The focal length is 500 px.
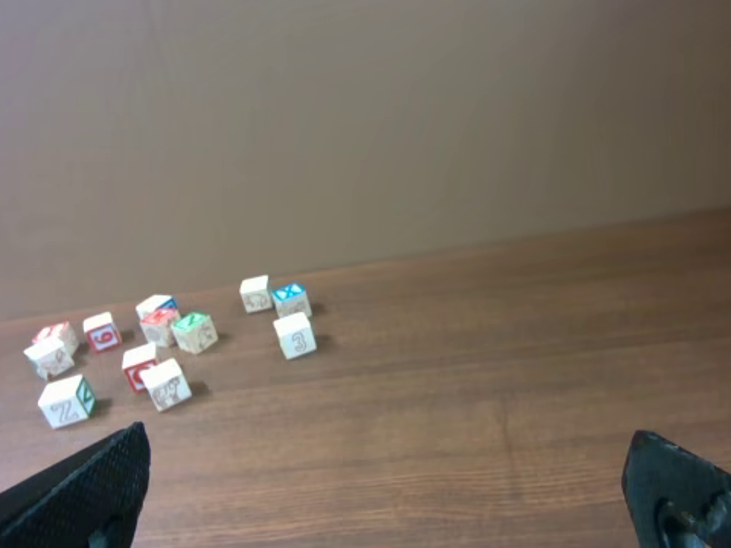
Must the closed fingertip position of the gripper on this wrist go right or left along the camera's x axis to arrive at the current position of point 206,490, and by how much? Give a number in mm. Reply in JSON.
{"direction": "left", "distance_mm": 113}

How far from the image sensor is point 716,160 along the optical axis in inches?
22.76

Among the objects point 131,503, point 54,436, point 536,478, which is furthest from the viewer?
point 54,436

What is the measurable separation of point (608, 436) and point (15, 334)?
690 millimetres

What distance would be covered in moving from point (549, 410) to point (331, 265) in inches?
14.47

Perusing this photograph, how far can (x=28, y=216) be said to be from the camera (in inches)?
24.97

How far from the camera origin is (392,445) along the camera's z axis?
351 millimetres

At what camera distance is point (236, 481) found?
0.348 meters

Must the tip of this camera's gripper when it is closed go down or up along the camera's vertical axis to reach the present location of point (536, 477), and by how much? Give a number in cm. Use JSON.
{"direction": "down", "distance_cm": 9.2}

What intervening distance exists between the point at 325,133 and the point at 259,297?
205mm

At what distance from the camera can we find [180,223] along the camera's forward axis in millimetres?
633

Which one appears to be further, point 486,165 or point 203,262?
point 203,262

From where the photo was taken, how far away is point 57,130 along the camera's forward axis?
1.921 ft

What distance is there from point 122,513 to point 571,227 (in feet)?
2.049

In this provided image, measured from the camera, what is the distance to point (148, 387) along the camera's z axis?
424mm

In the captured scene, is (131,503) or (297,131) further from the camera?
(297,131)

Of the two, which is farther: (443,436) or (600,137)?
(600,137)

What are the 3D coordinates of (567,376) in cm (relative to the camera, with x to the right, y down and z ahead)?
(15.9, 8.1, 38.1)

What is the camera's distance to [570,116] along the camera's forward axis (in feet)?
1.847

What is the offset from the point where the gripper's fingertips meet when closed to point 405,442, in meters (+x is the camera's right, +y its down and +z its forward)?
(0.025, 0.085, 0.257)

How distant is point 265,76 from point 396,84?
0.146 meters

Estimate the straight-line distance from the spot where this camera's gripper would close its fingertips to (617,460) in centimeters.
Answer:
27.2

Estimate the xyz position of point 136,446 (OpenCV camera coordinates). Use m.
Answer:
(-0.042, 0.032, 0.093)

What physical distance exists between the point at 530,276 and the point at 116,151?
502 mm

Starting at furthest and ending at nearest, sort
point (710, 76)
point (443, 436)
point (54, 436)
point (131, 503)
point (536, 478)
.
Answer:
point (710, 76) → point (54, 436) → point (443, 436) → point (536, 478) → point (131, 503)

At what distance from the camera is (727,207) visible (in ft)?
1.975

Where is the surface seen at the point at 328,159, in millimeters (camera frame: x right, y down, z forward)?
(-44, -137, 593)
